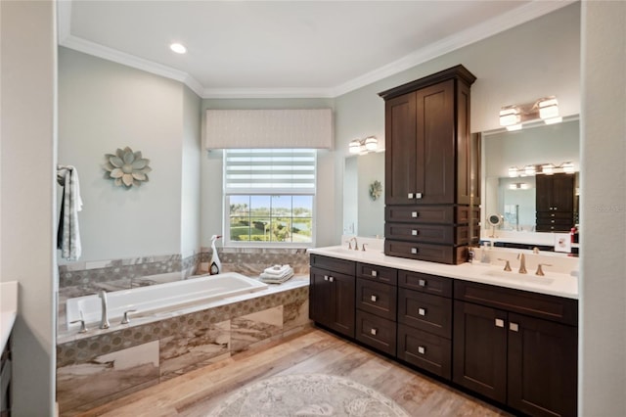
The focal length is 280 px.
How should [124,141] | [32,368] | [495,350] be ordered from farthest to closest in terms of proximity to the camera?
[124,141], [495,350], [32,368]

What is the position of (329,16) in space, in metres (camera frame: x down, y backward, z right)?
(-1.54, -2.24, 0.13)

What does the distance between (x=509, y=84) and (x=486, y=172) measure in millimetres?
712

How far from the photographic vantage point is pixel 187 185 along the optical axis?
11.0 ft

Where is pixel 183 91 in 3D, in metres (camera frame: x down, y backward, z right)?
(-1.35, -3.24, -1.50)

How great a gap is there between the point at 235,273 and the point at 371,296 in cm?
172

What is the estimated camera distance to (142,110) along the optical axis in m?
2.97

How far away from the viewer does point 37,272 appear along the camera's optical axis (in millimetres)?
1215

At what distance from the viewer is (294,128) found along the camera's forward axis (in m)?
3.55

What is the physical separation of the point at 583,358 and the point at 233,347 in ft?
7.72

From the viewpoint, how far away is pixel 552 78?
2057 mm

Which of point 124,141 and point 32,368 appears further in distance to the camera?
point 124,141

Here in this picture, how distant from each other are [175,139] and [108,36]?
3.44ft

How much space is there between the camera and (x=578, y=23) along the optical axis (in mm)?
1940

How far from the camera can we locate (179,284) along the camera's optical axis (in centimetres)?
304

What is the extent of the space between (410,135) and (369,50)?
96 centimetres

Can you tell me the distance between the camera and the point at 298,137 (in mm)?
3547

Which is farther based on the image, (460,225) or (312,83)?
(312,83)

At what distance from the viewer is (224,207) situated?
12.3 ft

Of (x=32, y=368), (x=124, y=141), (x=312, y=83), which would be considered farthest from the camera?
(x=312, y=83)

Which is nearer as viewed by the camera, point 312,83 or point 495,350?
point 495,350

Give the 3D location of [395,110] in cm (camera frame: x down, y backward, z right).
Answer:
(-93, -266, 79)

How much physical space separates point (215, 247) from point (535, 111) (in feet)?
11.5
